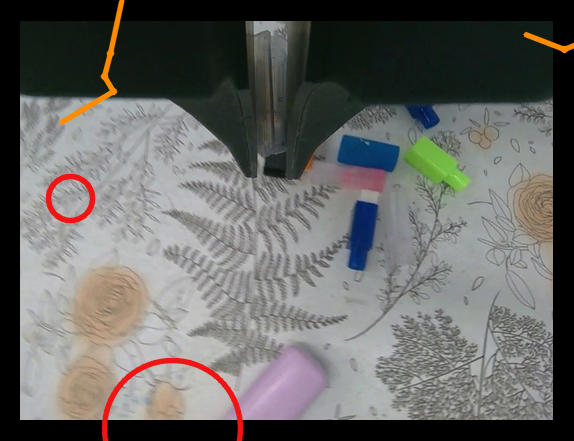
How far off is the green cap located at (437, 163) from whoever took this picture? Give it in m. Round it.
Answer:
0.19 m
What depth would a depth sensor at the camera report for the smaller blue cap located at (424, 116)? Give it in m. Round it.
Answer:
0.21 m
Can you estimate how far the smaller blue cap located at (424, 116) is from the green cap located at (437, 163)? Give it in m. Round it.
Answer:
0.03 m
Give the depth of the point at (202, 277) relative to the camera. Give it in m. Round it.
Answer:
0.18 m
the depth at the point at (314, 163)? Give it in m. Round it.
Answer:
0.20 m
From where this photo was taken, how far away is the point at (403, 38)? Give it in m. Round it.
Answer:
0.03 m
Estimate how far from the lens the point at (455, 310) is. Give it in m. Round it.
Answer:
0.18 m
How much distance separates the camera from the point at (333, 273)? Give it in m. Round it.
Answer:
0.19 m
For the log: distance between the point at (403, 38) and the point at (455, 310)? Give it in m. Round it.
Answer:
0.18 m
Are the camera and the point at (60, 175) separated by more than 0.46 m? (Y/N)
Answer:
N
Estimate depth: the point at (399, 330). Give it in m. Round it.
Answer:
0.18 m
